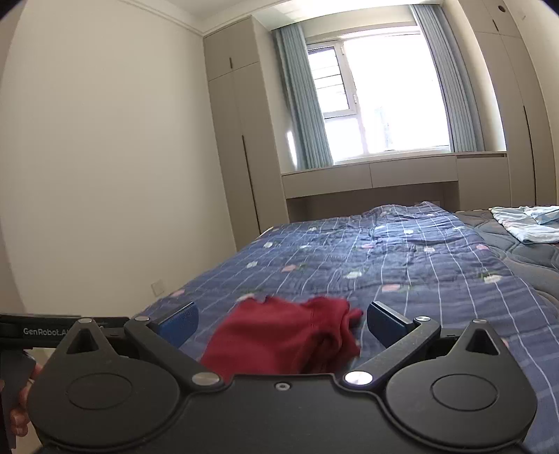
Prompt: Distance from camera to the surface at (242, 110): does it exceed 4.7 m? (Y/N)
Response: N

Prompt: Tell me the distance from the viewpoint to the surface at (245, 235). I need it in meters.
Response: 2.30 m

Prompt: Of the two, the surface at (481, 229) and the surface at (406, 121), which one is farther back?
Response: The surface at (406, 121)

